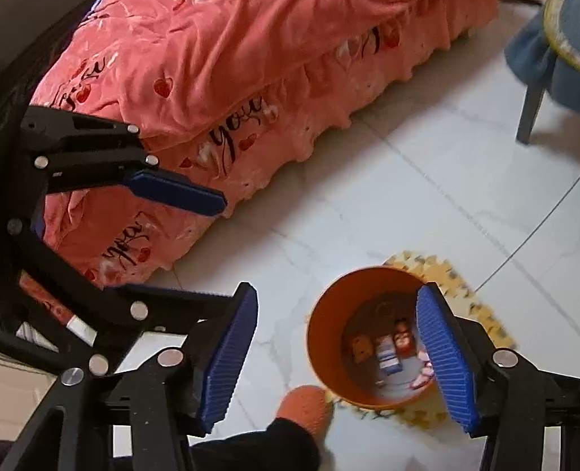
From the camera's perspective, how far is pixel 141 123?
64.0 cm

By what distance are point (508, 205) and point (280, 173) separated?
26.49 inches

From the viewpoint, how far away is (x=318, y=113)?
0.896 m

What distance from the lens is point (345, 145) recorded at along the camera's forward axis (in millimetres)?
1021

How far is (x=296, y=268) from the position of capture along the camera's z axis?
93.4 cm

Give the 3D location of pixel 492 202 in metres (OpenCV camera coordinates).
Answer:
(0.521, -0.079, 0.787)

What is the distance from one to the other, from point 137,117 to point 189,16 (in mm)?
260

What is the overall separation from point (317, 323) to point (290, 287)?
390mm

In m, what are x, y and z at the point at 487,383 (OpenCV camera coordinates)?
(0.045, 0.037, 0.068)

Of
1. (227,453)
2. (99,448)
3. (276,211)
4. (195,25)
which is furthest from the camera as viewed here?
(276,211)

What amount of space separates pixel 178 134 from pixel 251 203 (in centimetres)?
41.0

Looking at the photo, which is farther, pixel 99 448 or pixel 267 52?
pixel 267 52

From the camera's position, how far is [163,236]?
3.086 ft

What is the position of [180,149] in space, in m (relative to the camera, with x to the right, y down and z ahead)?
(-0.254, -0.192, 0.754)

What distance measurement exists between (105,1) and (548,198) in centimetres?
198.4

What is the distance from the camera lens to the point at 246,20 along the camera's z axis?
2.023ft

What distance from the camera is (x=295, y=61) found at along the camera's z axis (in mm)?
699

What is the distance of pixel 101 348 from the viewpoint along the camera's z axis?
10.1cm

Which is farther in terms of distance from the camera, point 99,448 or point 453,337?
point 453,337

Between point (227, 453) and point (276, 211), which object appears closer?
point (227, 453)

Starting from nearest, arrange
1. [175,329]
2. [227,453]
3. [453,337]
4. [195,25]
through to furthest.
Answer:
[453,337], [175,329], [227,453], [195,25]

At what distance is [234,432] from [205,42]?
942 mm

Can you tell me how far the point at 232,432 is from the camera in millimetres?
828
